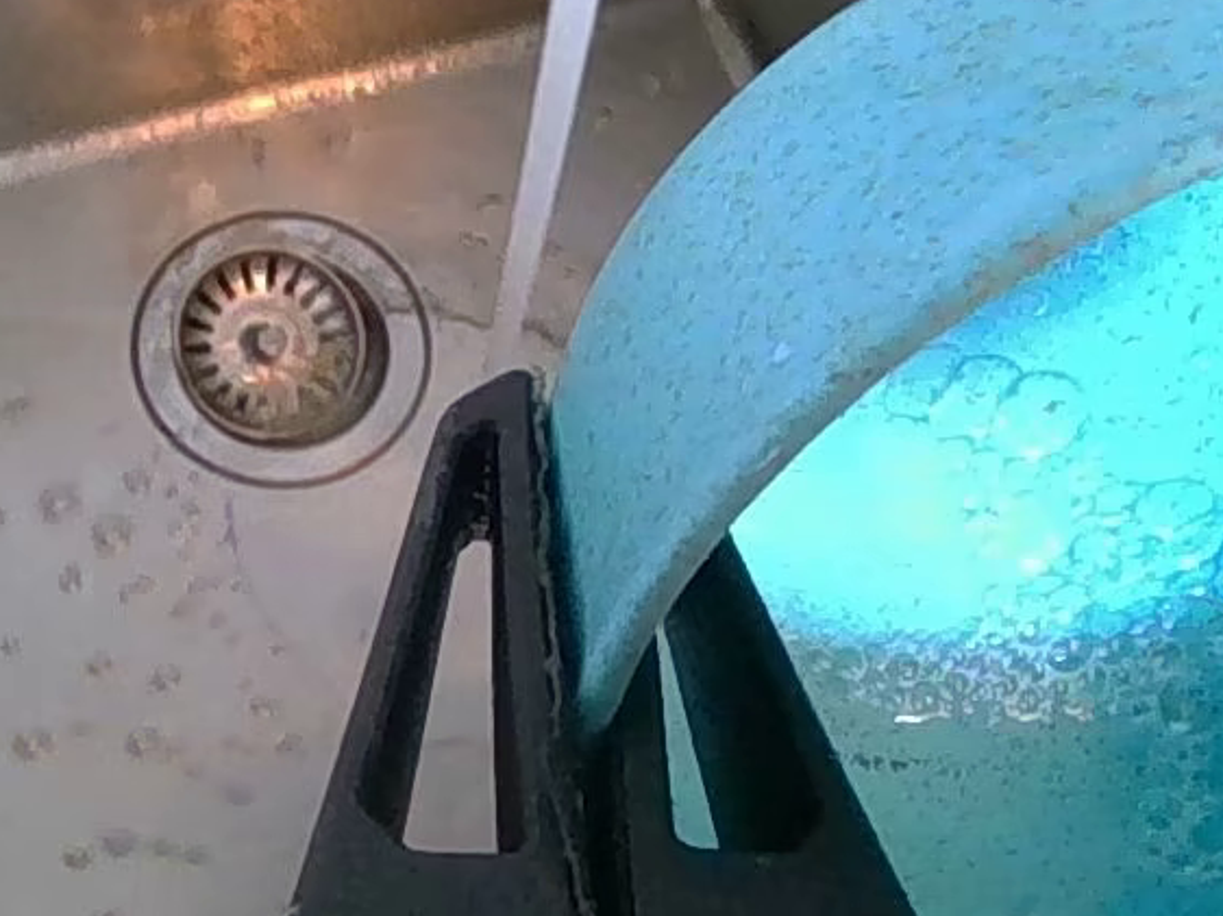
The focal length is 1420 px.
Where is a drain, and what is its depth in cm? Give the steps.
Position in the image: (277, 312)
Edge pixels: (133, 349), (427, 349)
Apparent span = 427 - 133 = 294 px
Physical span ≈ 11.5 cm
Depth = focal length * physical span / apparent span = 1420 * 11.5 / 294 = 55.5 cm
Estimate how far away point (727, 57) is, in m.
0.607
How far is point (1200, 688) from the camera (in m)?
0.170
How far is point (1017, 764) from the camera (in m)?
0.175
